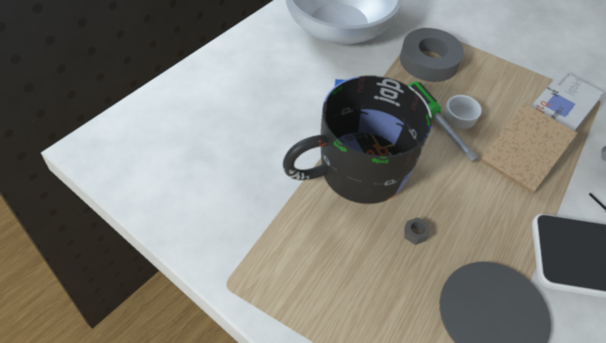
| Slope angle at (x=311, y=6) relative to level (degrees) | 35 |
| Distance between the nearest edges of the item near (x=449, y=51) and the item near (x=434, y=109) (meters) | 0.020 |
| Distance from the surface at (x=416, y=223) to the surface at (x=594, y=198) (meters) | 0.174 |
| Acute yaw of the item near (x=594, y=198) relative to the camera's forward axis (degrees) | 35 |
